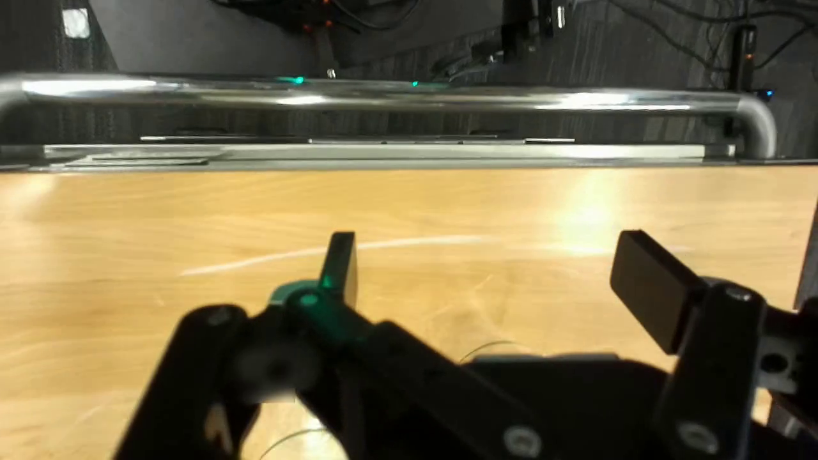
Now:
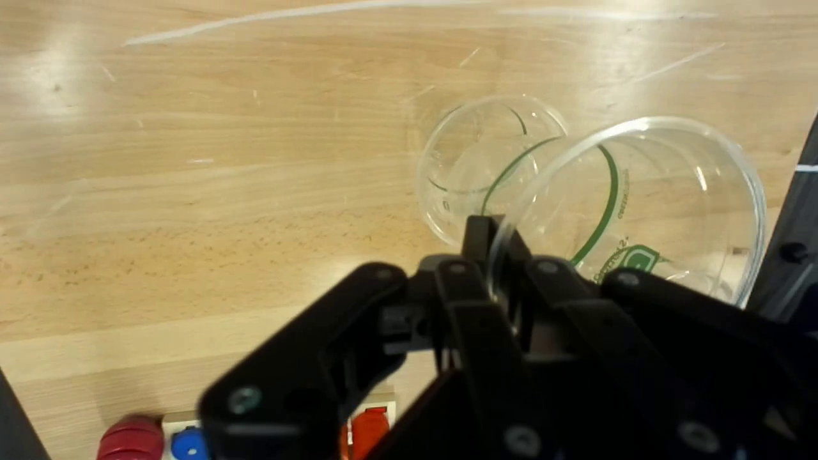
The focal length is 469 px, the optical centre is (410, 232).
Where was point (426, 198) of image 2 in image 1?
hidden
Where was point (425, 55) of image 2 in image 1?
[445, 281]
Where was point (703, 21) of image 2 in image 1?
[683, 253]
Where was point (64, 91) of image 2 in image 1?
[116, 314]
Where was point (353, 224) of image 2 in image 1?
hidden
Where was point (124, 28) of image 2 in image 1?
[183, 262]
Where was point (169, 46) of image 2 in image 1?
[220, 276]
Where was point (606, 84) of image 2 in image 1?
[603, 303]
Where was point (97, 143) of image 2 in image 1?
[137, 358]
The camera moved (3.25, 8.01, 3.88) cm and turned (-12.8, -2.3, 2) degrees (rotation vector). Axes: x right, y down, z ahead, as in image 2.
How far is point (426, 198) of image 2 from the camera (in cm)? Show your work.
Match in image 1: hidden, so can't triangulate
Estimated depth ≈ 38.3 cm
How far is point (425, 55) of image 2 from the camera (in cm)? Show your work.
Match in image 1: (445, 281)
Lens distortion: small
Corrected for the turn = (445, 281) rotated by (12.8, 2.3, -2) degrees = (464, 174)
Parallax in y = 174 − 55 = 119 px
Pixels from centre = 174 − 232 = -58 px
Depth = (focal length × move down − pixels from centre × move ahead) / parallax = (469 × 8.01 − (-58) × 3.88) / 119 = (3756.69 − (-225.04)) / 119 = 3981.73 / 119 = 33.5 cm
